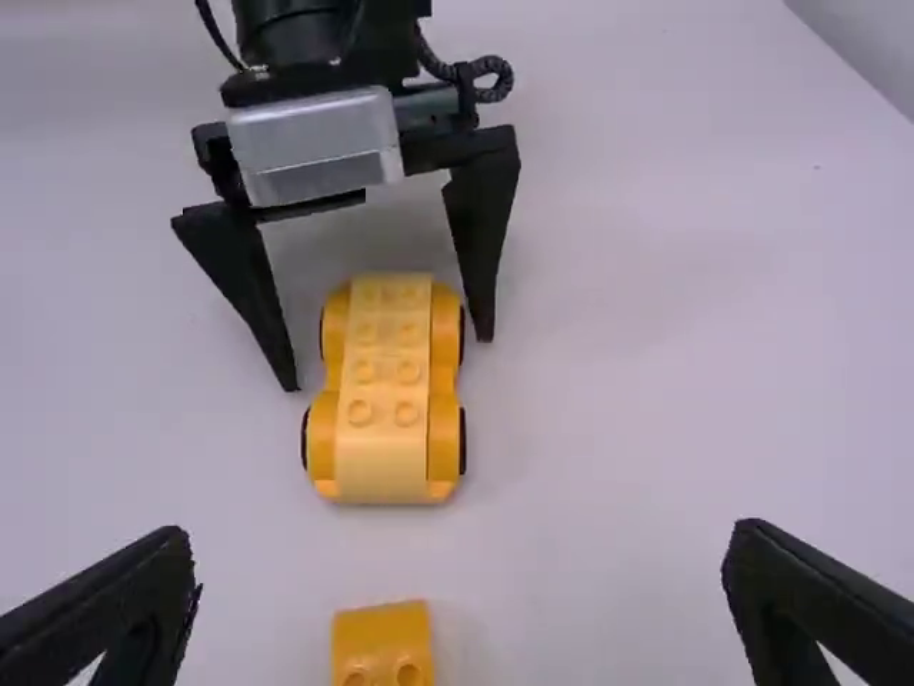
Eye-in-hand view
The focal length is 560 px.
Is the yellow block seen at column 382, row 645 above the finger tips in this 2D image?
No.

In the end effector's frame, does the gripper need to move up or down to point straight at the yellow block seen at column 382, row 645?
Down.

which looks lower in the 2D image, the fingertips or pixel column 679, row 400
The fingertips.

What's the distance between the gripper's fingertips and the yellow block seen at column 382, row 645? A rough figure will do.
About 4 in.

